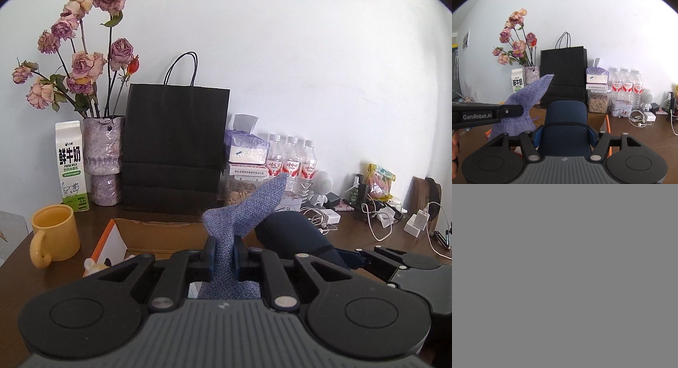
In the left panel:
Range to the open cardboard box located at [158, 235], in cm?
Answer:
37.2 cm
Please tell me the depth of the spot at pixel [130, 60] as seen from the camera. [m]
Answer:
0.359 m
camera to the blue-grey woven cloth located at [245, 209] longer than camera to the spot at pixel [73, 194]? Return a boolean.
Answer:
False
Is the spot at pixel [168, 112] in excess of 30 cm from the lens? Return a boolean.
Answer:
True
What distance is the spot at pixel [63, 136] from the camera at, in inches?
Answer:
15.2 in
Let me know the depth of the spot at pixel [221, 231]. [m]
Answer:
0.135 m
